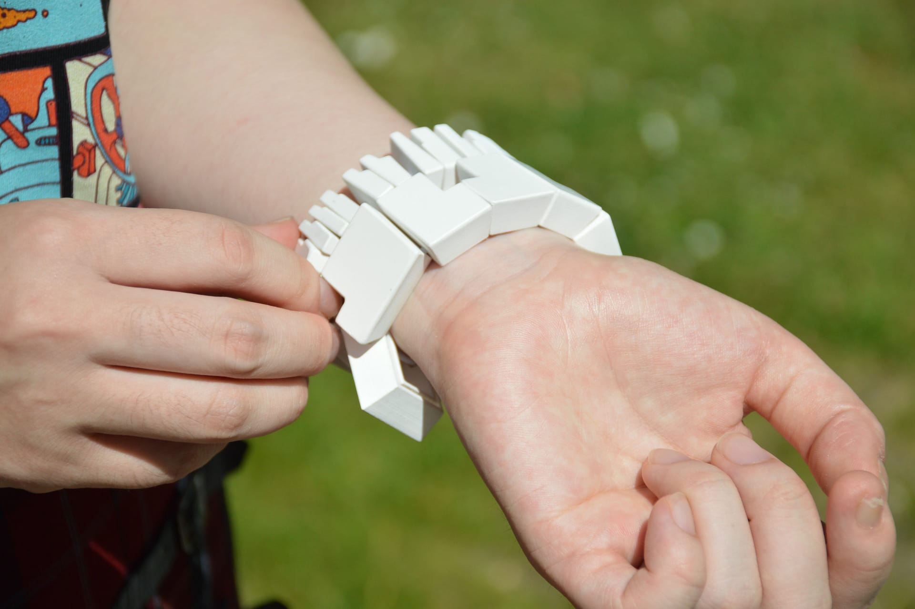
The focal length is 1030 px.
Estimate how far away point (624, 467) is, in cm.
22.9
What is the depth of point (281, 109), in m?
0.260
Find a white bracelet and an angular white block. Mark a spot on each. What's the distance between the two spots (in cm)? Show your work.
White bracelet: at (419, 232), depth ~ 23.1 cm
Angular white block: at (372, 275), depth ~ 23.4 cm
Offset across the image ~ 1.4 cm
Depth offset = 23.4 - 23.1 = 0.3 cm
Total distance = sqrt(offset across the image**2 + depth offset**2) = sqrt(1.4**2 + 0.3**2) = 1.4 cm
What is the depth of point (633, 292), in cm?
23.9
